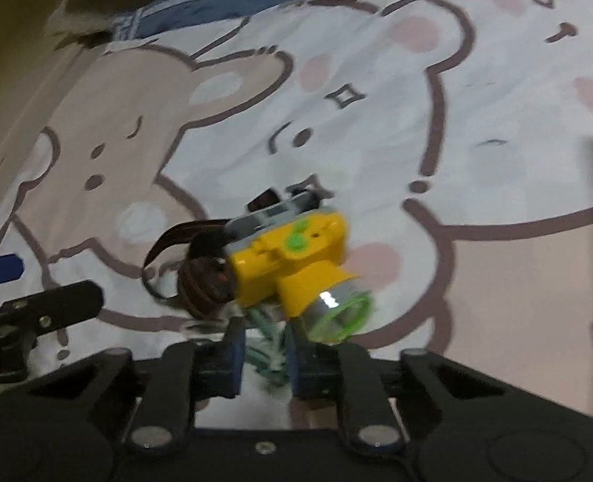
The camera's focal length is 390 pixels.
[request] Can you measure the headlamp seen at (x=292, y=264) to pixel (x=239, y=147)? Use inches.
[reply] 6.5 inches
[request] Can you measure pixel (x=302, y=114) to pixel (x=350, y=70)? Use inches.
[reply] 2.5 inches
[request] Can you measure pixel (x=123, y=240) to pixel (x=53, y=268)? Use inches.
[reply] 3.8 inches
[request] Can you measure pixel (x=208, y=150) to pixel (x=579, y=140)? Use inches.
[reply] 12.2 inches
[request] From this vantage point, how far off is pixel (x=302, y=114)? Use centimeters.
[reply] 32.4 centimeters
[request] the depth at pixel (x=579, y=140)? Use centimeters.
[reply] 21.4 centimeters
